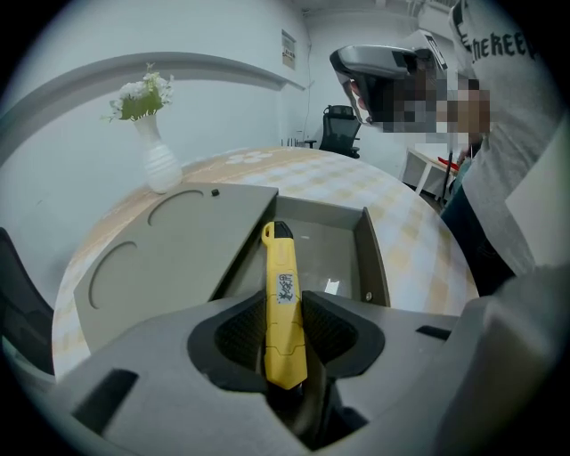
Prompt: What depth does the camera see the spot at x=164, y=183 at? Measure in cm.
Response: 27.4 cm from the camera.

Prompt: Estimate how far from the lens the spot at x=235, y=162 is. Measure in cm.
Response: That's 43.0 cm.

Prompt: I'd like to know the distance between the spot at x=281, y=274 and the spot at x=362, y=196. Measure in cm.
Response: Roughly 22.2 cm in a straight line.

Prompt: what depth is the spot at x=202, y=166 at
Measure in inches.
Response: Approximately 17.6 in.

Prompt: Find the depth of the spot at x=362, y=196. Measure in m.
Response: It's 0.236 m away.

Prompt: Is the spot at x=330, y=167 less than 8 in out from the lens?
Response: no

